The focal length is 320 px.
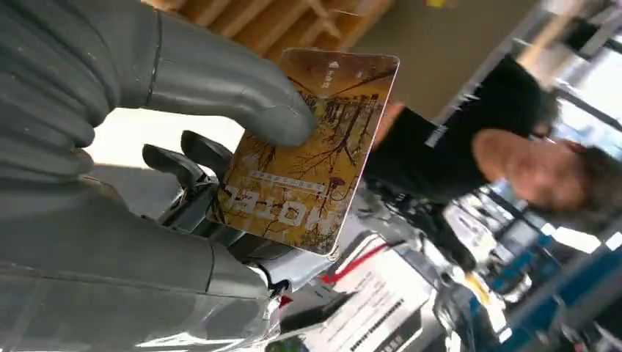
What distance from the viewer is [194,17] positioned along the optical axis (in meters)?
0.26

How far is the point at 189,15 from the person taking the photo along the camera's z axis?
26.3 centimetres

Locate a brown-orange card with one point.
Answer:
(311, 154)

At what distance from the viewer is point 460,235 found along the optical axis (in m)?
2.25
